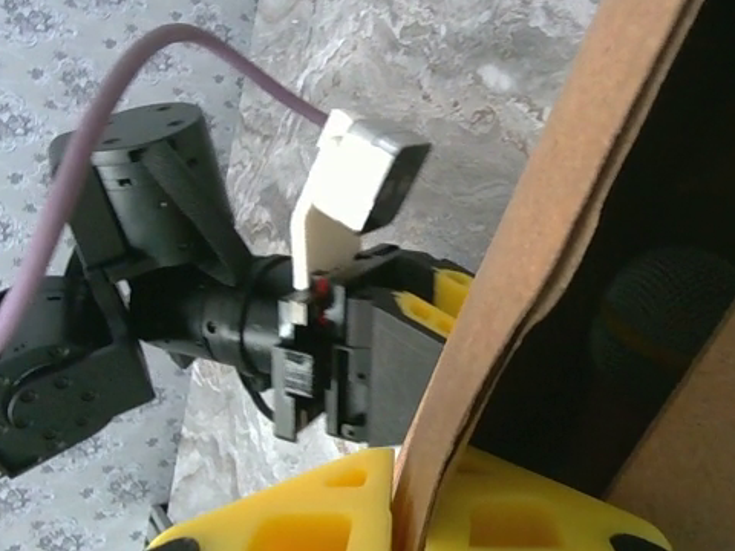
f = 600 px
Tell me the distance from the viewpoint to the spot at pixel 322,28.
(1) 88.5 centimeters (2) 143.2 centimeters (3) 231.8 centimeters (4) 54.6 centimeters
(4)
How much distance separates the camera from the spot at pixel 77,323?
(1) 26.6 centimeters (2) 5.9 centimeters (3) 9.7 centimeters (4) 16.1 centimeters
(1)
How far is the spot at pixel 608,542 located from the spot at pixel 427,208?
(1) 18.0 centimeters (2) 10.0 centimeters (3) 32.5 centimeters
(3)
Please compute the straight-line distance between the spot at pixel 77,323 and the spot at pixel 19,20.
(1) 91.9 centimeters (2) 53.4 centimeters
(2)
Which of the two, the spot at pixel 427,208 or the spot at pixel 608,542, is further from the camera?
(1) the spot at pixel 427,208 (2) the spot at pixel 608,542
(1)
Please report the distance between the lens and the spot at pixel 251,155.
(1) 36.5 centimeters (2) 11.5 centimeters (3) 20.5 centimeters (4) 64.9 centimeters
(4)
What is the distance between the camera and the spot at pixel 19,20?
(1) 30.4 centimeters (2) 63.8 centimeters
(2)
